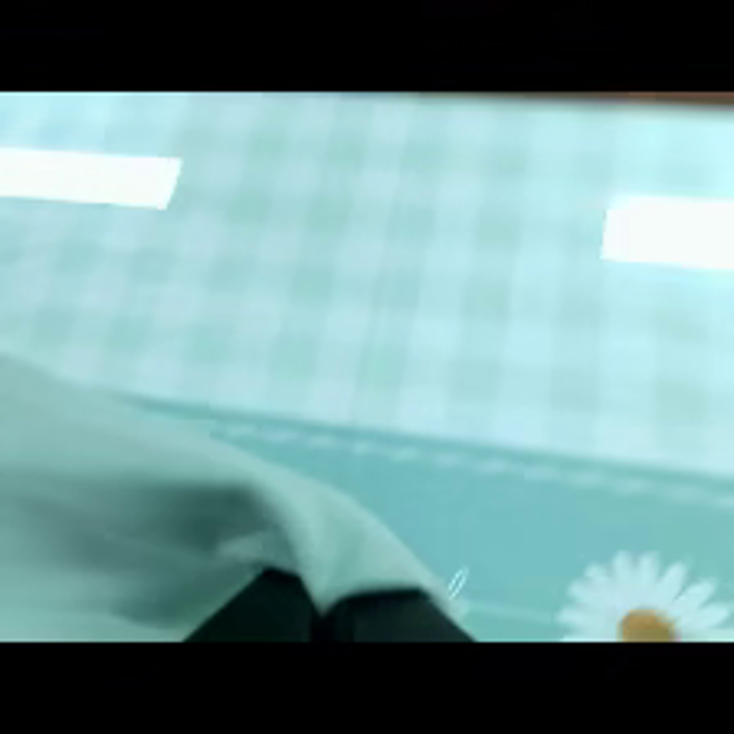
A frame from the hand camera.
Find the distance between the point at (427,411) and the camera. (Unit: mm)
621 mm
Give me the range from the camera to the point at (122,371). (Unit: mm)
677 mm
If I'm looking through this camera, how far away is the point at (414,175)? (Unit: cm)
71.7 cm
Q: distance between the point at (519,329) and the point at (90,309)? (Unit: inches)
15.5 in
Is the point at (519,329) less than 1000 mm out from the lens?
Yes
